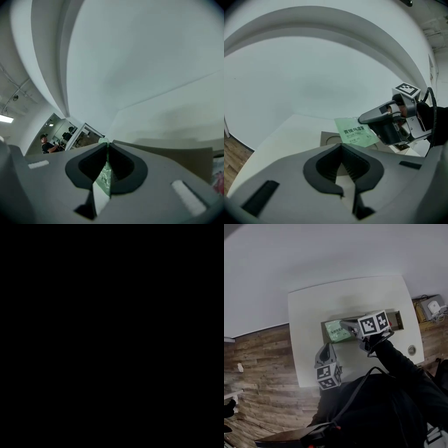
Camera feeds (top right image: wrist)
distance from camera to the green packet at pixel 355,132 in centimeters? No need to be exact.
=> 14 cm from the camera.
Give the depth of the tray at pixel 329,139 relative to the camera. I need it in centimeters. No need to be exact.
=> Estimated at 19 cm.
How far does the surface at 297,95 lie from the point of view of this shot in centimeters? No need to be exact.
=> The surface at 297,95 sits about 41 cm away.
Using depth, how far is the tray at pixel 329,139 from the green packet at pixel 355,132 in centimeters? No need to be exact.
=> approx 9 cm
What is the depth value of the surface at 359,109 in centimeters? No need to be exact.
=> Close to 50 cm.
Is the camera more than 70 cm away from the surface at 299,126? Write 1 for yes and 0 for no.
=> 0
